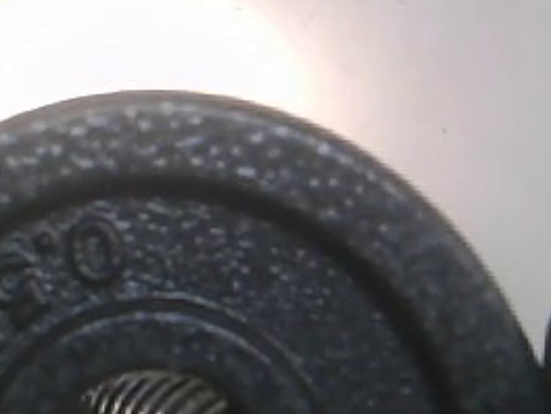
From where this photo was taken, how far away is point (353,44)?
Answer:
23.3 centimeters.
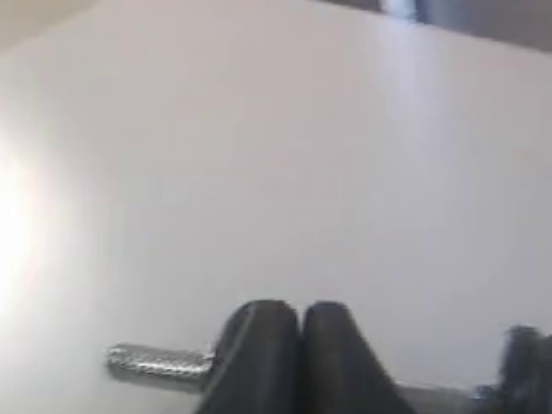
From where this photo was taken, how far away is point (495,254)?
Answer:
57.1 centimeters.
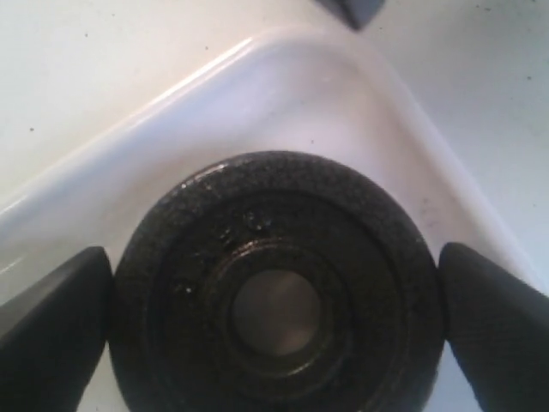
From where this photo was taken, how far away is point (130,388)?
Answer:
9.2 centimeters.
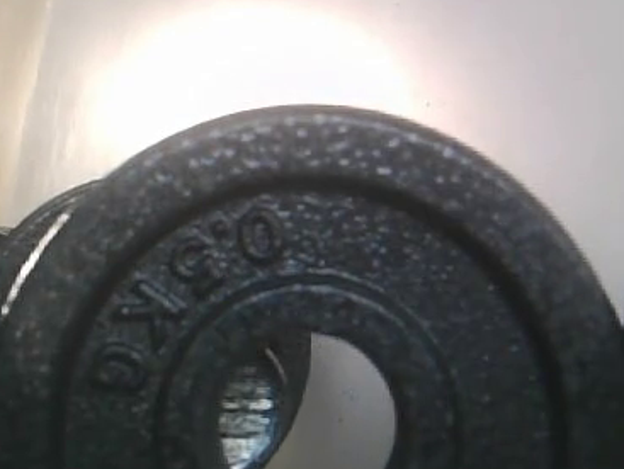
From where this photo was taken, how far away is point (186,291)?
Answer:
9.6 centimeters.
